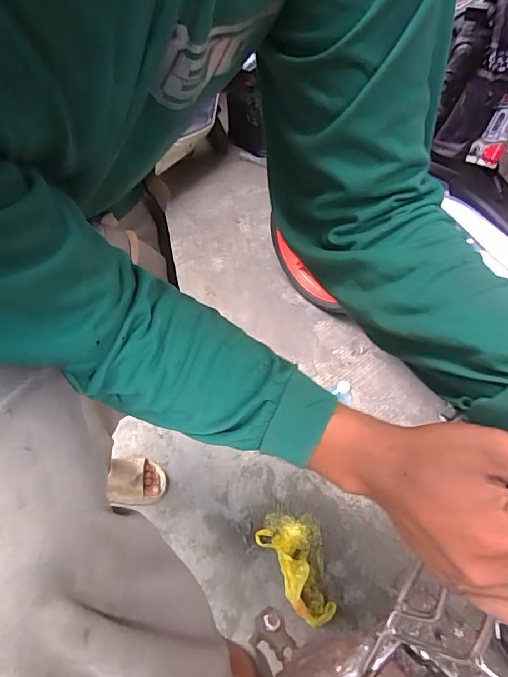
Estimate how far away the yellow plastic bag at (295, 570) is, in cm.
107.6
